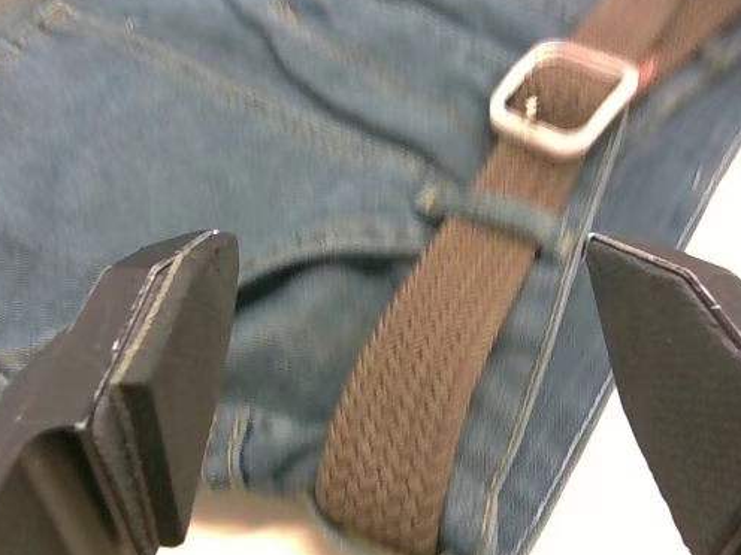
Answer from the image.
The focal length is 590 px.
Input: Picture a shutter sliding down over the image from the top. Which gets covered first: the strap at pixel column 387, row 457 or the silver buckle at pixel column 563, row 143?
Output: the silver buckle
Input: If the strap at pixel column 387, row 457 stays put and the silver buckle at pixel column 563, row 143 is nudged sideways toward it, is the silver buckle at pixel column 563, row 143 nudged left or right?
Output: left
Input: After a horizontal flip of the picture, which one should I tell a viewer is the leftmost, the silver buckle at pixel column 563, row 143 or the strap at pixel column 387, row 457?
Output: the silver buckle
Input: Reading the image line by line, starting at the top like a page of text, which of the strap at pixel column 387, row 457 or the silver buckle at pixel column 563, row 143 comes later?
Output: the strap
